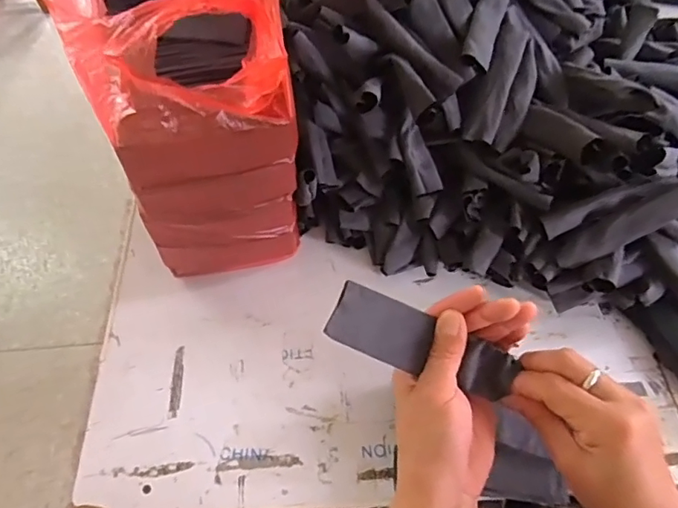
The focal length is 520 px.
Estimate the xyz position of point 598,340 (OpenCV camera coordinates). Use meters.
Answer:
(0.302, 0.101, 0.602)

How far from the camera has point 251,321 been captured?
61.4 centimetres

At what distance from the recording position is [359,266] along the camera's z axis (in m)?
0.663

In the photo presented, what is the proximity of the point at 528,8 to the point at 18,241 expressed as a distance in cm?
166.5

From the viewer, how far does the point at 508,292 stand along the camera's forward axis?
24.57 inches

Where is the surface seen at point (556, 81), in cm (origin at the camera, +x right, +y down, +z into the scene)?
(26.1, -20.7, 62.2)

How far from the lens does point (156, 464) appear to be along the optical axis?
1.739 ft

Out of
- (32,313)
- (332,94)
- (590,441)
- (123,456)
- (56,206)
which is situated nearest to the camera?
(590,441)

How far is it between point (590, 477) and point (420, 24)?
0.488m

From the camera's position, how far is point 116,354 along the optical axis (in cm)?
59.1

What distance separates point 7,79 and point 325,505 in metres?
2.222

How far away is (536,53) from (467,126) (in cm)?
13.1

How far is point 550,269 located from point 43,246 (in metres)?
1.605

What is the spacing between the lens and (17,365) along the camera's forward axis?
1423 mm

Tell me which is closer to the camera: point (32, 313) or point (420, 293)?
point (420, 293)

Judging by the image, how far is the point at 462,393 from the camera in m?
0.346

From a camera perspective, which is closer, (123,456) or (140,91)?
(140,91)

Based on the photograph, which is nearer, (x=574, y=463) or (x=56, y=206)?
(x=574, y=463)

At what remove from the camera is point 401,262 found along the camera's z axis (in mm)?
633

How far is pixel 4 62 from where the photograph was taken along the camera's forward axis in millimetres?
2110

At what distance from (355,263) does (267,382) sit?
7.41 inches

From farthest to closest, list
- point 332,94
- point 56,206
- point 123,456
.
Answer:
point 56,206, point 332,94, point 123,456

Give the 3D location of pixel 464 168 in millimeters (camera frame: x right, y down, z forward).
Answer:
(148, -101, 611)
